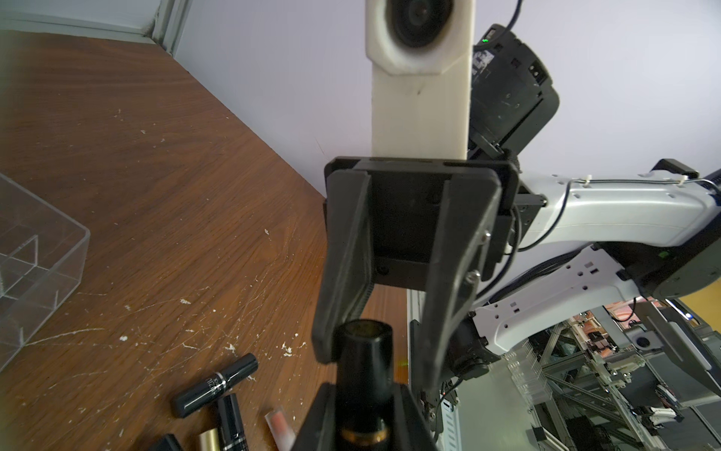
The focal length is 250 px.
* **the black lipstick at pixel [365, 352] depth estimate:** 7.7 centimetres
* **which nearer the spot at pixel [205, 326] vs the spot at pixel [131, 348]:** the spot at pixel [131, 348]
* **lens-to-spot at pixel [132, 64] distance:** 42.1 centimetres
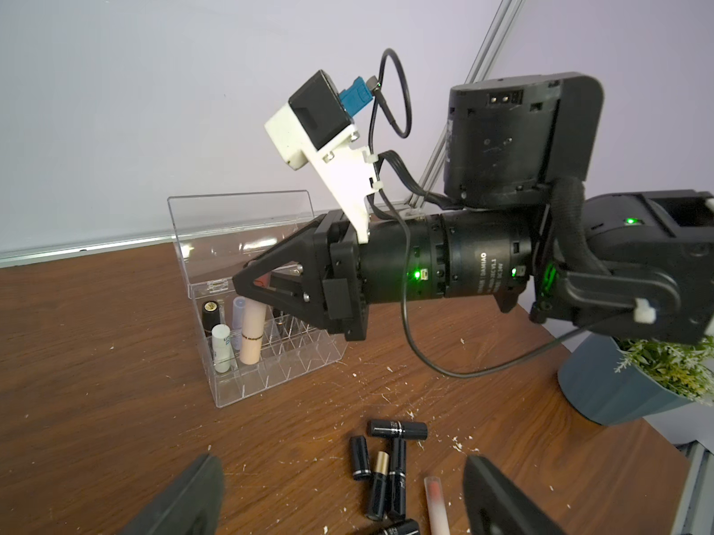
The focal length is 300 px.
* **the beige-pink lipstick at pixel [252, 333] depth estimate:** 25.4 centimetres
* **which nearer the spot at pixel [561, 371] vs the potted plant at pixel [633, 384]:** the potted plant at pixel [633, 384]
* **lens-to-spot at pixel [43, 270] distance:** 38.7 centimetres
